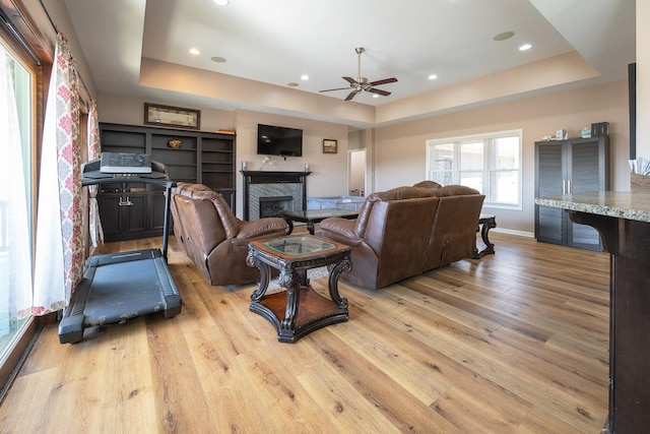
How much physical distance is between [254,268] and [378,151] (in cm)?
679

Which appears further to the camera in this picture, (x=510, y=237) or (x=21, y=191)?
(x=510, y=237)

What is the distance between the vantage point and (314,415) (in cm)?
141

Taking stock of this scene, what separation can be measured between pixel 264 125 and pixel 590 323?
6390mm

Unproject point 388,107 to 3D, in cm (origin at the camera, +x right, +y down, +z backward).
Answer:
(163, -282, -777)

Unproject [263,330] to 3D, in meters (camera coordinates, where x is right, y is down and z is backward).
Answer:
(-0.45, 0.83, -2.20)

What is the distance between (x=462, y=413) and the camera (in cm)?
143

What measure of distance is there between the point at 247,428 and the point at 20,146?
7.98 ft

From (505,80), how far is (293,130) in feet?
14.7

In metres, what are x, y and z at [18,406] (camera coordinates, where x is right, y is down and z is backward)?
(-1.47, 0.91, -1.45)

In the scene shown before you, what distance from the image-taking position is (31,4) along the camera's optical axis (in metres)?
1.95

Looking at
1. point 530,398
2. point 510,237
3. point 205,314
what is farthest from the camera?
point 510,237

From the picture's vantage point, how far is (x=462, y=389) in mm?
1586

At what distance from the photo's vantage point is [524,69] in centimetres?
530

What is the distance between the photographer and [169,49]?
186 inches

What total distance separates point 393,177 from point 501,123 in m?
2.96

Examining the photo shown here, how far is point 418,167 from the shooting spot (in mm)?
7848

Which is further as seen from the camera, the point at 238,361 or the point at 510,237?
the point at 510,237

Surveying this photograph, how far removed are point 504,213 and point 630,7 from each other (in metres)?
4.20

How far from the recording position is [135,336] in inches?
83.0

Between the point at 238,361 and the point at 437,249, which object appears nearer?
the point at 238,361

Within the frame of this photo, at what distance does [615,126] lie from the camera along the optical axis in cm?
486

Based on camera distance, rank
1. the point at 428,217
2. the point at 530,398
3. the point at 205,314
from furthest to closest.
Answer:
1. the point at 428,217
2. the point at 205,314
3. the point at 530,398
